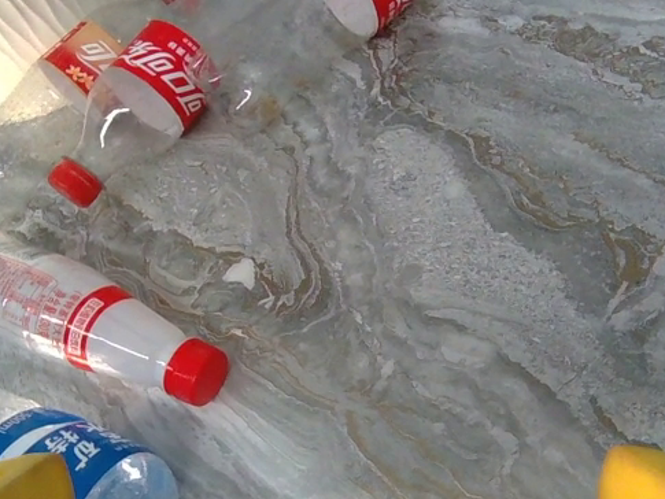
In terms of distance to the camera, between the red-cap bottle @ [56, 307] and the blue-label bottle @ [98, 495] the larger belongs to the red-cap bottle.
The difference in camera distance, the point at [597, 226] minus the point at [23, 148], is -0.15 m.
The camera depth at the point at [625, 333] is 0.23 m.
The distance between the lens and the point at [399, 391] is 0.24 m.
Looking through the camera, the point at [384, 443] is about 0.23 m away.
